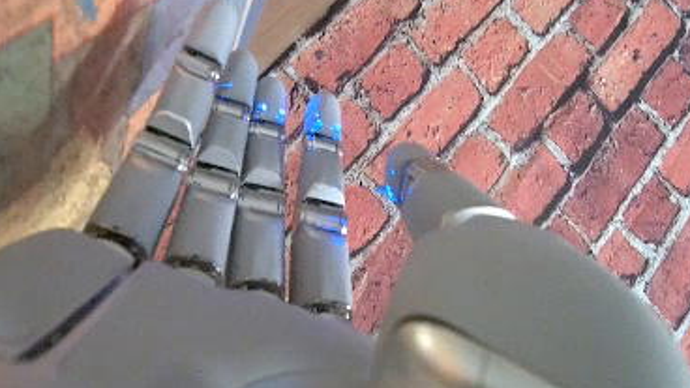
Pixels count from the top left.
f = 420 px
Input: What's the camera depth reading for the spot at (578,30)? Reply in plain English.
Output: In this image, the depth of the spot at (578,30) is roughly 0.591 m.
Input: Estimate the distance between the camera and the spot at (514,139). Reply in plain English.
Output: In this image, the depth of the spot at (514,139) is roughly 0.533 m.
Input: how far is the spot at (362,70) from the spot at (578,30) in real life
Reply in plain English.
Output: The spot at (578,30) and the spot at (362,70) sit about 0.307 m from each other.
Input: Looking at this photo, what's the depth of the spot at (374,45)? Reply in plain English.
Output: Judging by eye, the spot at (374,45) is 0.512 m from the camera.
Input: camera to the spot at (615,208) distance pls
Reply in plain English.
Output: The spot at (615,208) has a depth from the camera of 0.556 m.
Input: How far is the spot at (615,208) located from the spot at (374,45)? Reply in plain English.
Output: distance from the spot at (615,208) to the spot at (374,45) is roughly 0.352 m
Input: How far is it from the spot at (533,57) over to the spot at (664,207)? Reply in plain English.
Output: A string stretched from the spot at (533,57) to the spot at (664,207) would measure 0.240 m.
